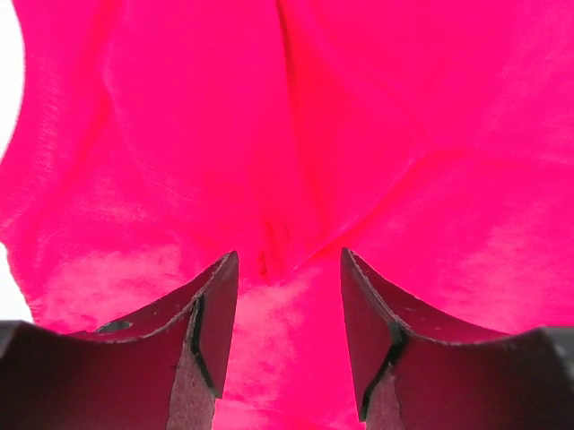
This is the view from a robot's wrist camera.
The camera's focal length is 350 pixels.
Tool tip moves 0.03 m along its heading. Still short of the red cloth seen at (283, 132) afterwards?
Yes.
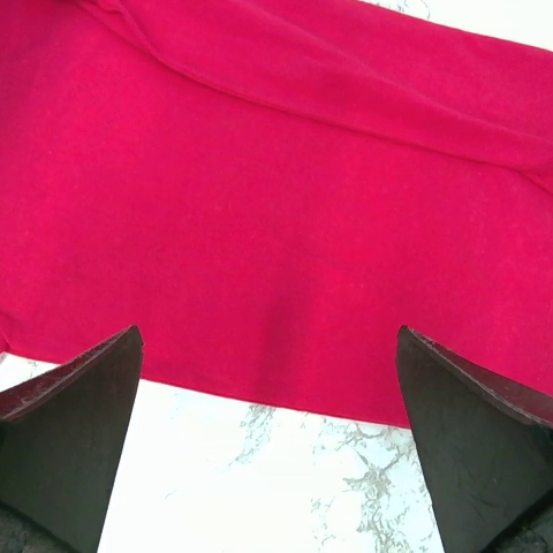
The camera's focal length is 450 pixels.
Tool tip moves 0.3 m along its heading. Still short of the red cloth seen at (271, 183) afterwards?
No.
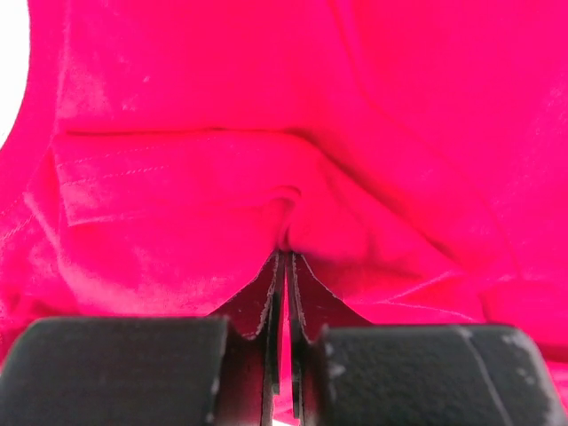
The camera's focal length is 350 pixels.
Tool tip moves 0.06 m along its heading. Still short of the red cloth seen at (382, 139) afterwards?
No.
